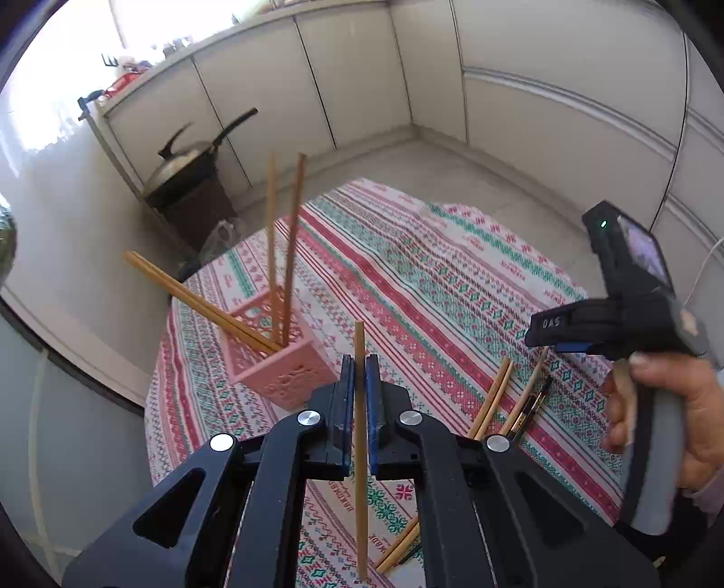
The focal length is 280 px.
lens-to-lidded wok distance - 0.652 m
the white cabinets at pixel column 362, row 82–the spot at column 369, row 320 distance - 1.101 m
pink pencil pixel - not in this picture
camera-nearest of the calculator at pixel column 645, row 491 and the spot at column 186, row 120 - not in this picture
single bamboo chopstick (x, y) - column 360, row 434
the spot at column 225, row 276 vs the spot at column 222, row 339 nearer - the spot at column 222, row 339
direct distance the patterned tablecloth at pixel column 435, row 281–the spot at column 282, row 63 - 1.020 m
